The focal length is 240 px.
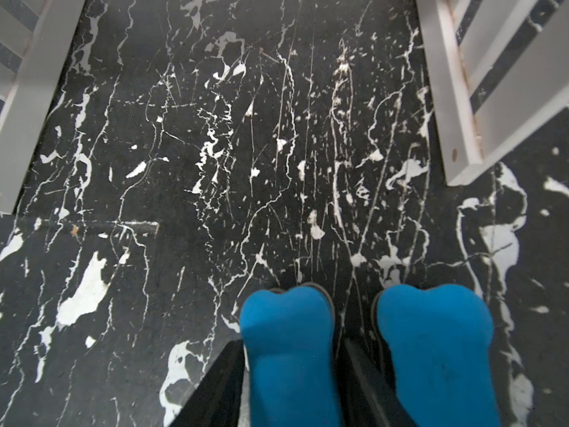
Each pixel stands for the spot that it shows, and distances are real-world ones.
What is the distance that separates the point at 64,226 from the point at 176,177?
8.3cm

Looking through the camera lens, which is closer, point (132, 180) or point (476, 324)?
point (476, 324)

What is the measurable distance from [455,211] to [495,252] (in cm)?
2.2

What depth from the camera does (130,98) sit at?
0.593ft

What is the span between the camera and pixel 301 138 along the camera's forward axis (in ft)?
0.454

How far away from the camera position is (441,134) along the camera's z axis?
116mm

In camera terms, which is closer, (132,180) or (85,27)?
(132,180)

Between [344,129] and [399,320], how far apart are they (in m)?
0.094

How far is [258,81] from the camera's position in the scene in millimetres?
157

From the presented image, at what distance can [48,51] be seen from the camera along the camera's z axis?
0.652 feet

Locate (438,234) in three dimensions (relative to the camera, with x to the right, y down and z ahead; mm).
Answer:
(72, 9, 108)

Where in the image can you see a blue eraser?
(287, 332)

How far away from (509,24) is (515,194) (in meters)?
0.065

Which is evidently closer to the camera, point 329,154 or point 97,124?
point 329,154

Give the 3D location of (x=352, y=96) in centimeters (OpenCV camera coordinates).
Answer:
(4.0, -6.3, 13.8)

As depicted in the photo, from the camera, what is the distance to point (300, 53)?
155 millimetres

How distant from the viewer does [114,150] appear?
0.170 metres

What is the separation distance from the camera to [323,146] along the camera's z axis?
134 mm
